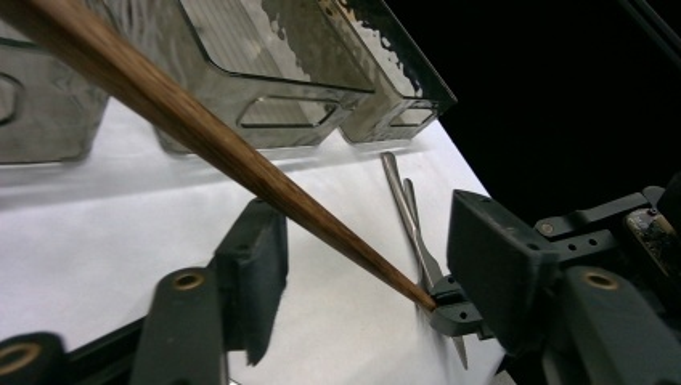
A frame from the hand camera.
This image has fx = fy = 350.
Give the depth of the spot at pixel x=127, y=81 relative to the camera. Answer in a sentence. As far as I can tell, the spot at pixel x=127, y=81 is 47 millimeters from the camera.
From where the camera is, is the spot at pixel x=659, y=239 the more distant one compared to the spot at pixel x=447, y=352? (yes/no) no
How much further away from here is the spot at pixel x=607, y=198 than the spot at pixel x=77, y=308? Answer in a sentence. The camera's distance to the spot at pixel x=607, y=198 is greater than its distance to the spot at pixel x=77, y=308 by 800 millimeters.
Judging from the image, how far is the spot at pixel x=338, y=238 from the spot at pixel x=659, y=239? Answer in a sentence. From the spot at pixel x=338, y=238 to the spot at pixel x=659, y=239 it is 155 millimeters.
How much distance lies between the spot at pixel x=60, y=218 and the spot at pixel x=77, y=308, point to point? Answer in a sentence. The distance from the spot at pixel x=60, y=218 to the spot at pixel x=77, y=308 is 45 millimeters.
